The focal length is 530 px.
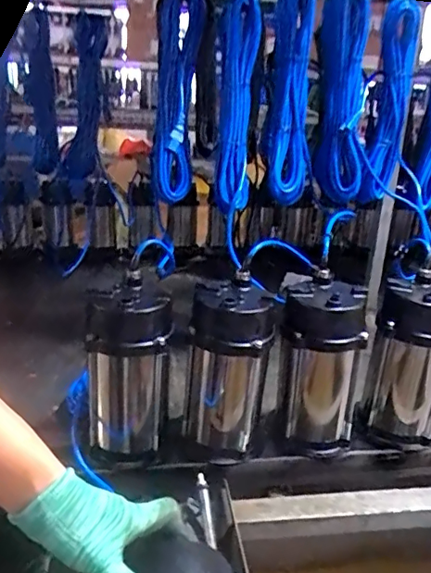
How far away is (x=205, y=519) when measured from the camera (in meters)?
0.654

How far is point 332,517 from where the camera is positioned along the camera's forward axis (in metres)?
0.706

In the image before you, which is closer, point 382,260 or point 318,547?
point 318,547

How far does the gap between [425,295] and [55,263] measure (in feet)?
3.737

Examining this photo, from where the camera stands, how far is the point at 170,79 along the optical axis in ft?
3.004

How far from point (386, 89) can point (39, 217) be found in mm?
1034

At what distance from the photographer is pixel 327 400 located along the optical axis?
0.840 meters

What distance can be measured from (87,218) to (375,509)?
115.1 cm

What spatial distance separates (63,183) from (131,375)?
3.125 feet

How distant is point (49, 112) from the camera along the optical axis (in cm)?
122.3

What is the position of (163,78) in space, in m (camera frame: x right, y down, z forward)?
(-0.090, -0.361, 0.938)

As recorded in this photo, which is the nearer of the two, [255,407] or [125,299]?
[125,299]

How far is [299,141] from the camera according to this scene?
3.023 ft

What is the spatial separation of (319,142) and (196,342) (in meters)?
0.548

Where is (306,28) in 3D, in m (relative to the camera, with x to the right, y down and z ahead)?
(0.143, -0.407, 0.856)

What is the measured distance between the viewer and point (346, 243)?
180.1 cm

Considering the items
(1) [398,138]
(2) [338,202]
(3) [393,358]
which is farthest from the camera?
(2) [338,202]

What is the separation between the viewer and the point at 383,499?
0.723 meters

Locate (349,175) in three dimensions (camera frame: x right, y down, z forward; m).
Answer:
(0.253, -0.209, 1.010)

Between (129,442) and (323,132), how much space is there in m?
0.679

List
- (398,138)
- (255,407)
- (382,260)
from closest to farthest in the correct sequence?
(255,407)
(398,138)
(382,260)

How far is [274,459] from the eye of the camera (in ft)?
2.625

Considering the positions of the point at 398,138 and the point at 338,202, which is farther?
the point at 338,202
